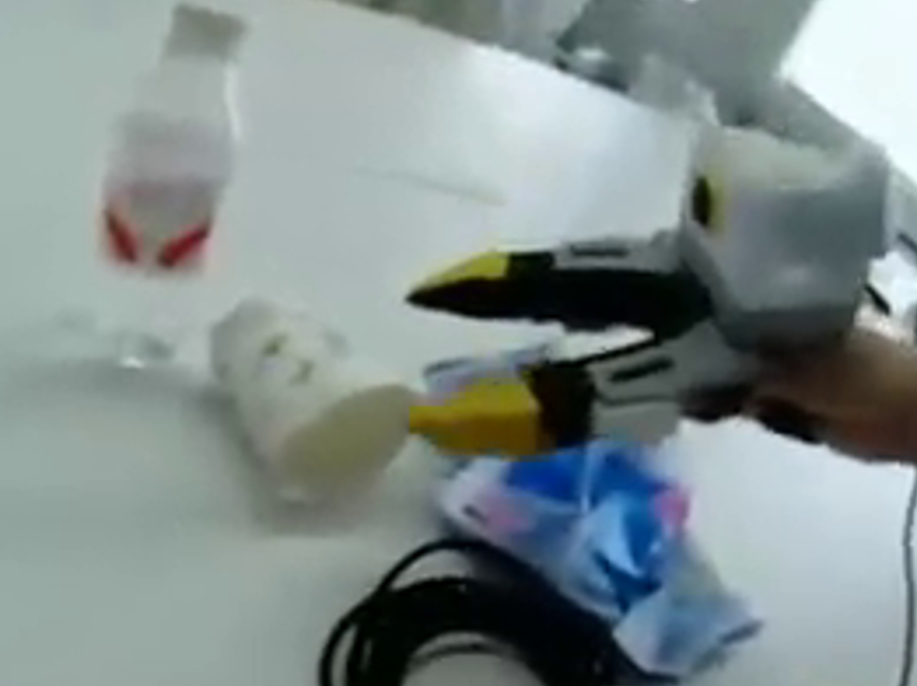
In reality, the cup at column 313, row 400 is 63 mm wide.
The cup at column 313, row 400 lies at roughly 295 mm from the camera.
